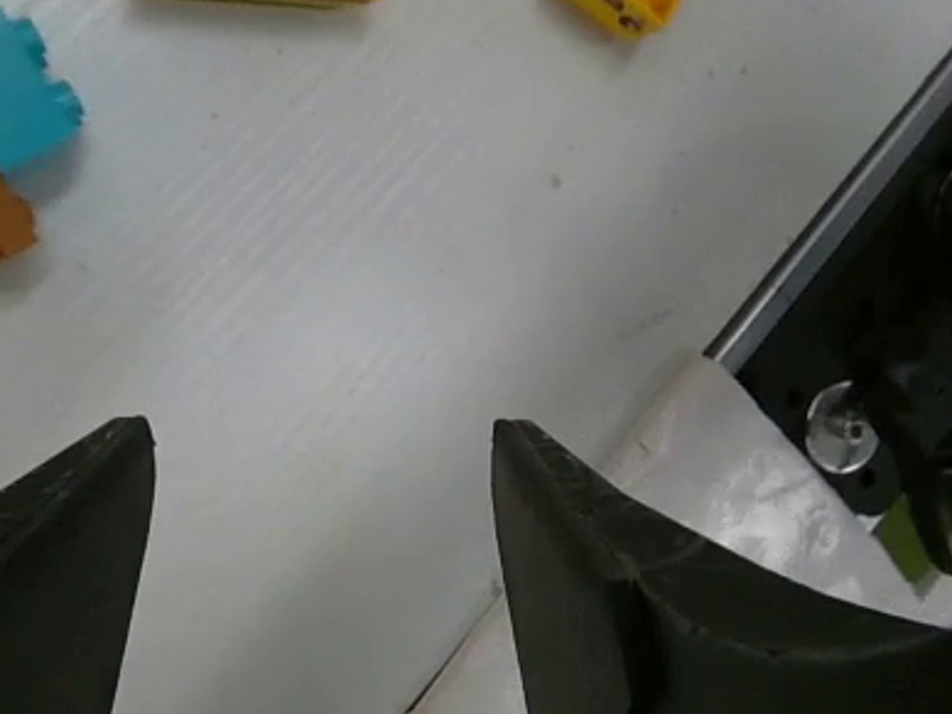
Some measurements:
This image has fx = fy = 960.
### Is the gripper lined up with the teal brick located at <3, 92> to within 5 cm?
No

